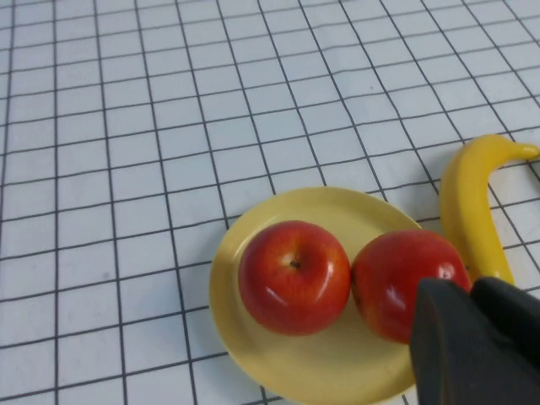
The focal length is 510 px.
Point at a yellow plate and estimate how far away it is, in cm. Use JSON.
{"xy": [342, 364], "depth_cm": 36.7}
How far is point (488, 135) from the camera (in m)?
0.453
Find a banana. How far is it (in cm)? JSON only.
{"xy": [469, 228], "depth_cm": 39.3}
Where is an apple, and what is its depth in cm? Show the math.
Position in the image: (295, 266)
Edges: (294, 220), (294, 335)
Apparent span = 335 − 220 = 115 px
True span ≈ 7.7 cm
Distance from the camera = focal length × true span ÷ apparent span = 510 × 7.7 ÷ 115 = 34.1 cm
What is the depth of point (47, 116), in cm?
52.3
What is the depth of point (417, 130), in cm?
49.6
